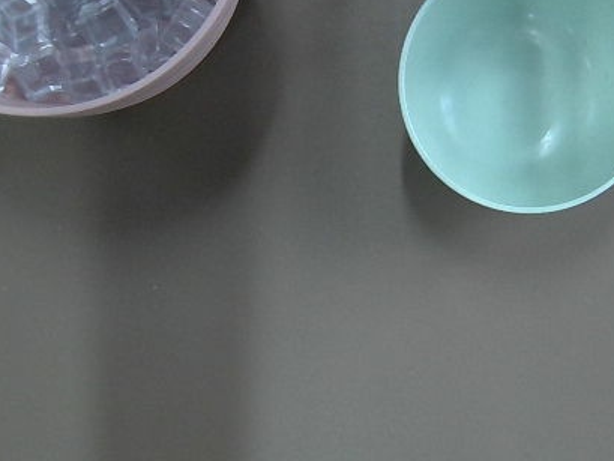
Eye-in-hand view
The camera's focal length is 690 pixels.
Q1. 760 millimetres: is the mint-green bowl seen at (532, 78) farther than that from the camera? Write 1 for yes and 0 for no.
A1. 0

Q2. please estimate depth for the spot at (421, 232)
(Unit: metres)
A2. Roughly 0.409 metres.

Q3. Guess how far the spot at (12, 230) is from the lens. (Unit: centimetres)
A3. Roughly 43.2 centimetres.

